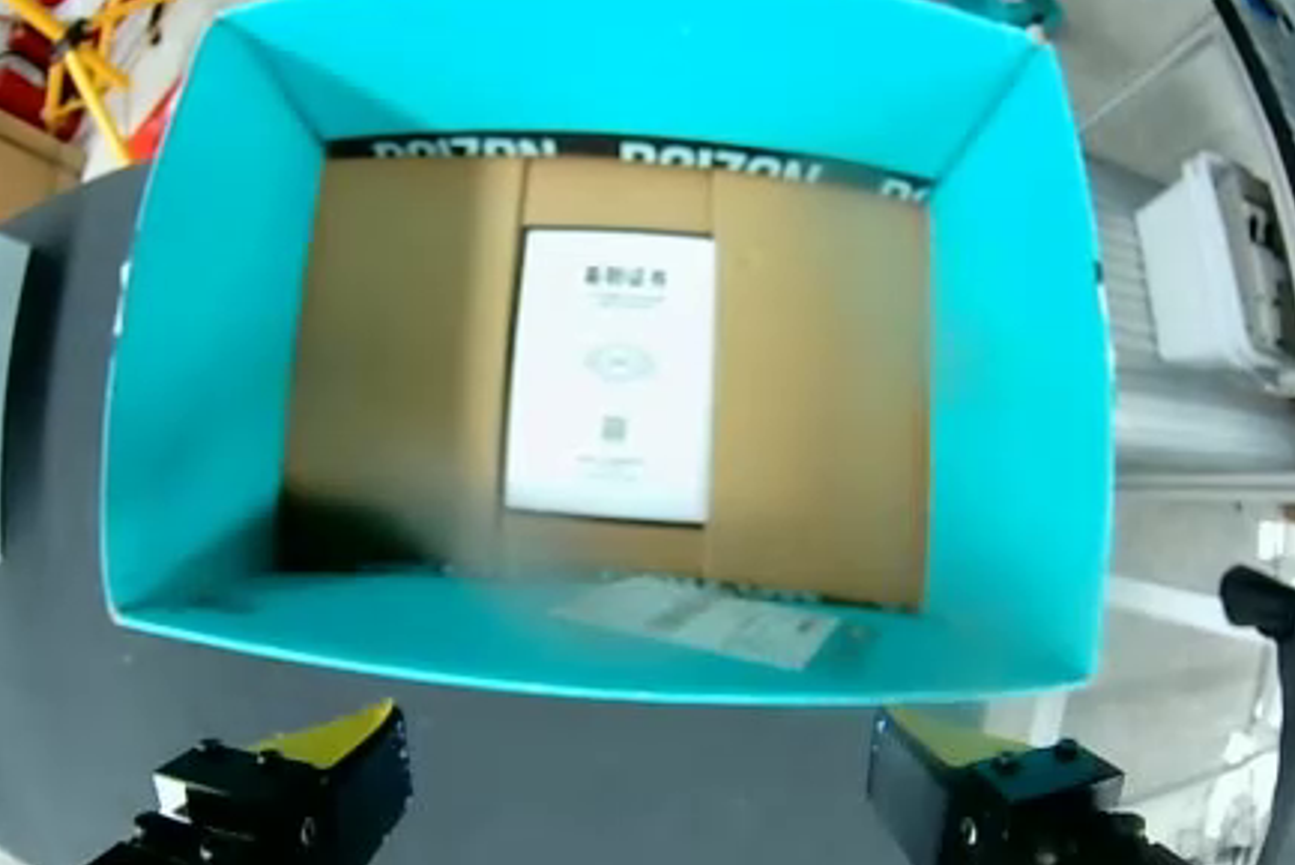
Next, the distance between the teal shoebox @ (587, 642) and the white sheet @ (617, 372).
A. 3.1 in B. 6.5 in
B
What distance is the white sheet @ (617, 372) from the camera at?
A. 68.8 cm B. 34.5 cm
B
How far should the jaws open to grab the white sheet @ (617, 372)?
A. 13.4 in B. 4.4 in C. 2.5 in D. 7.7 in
B
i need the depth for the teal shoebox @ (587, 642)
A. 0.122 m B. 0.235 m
B
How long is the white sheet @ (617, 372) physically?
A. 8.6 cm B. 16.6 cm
B
